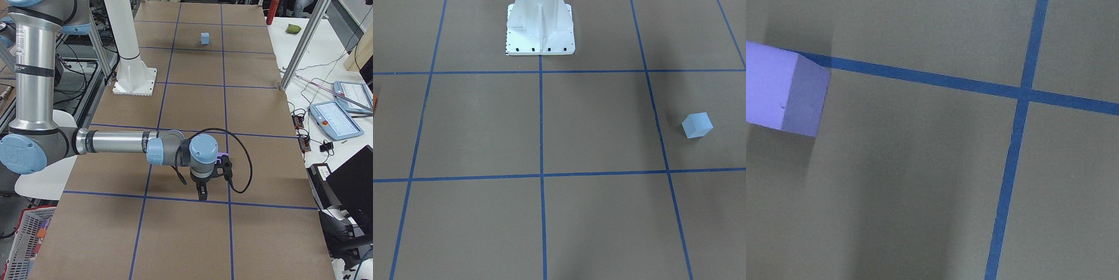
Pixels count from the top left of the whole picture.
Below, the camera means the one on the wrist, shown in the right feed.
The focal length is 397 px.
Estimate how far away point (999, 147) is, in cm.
34.9
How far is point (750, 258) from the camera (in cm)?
36.4
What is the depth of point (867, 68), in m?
0.357
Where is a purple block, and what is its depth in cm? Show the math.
Pixel: (768, 97)
Endpoints: (761, 125), (779, 48)
Apparent span = √((779 − 761)² + (125 − 48)²) = 79 px
Actual span ≈ 6.0 cm
Distance = focal length × actual span / apparent span = 397 × 6.0 / 79 = 30.2 cm
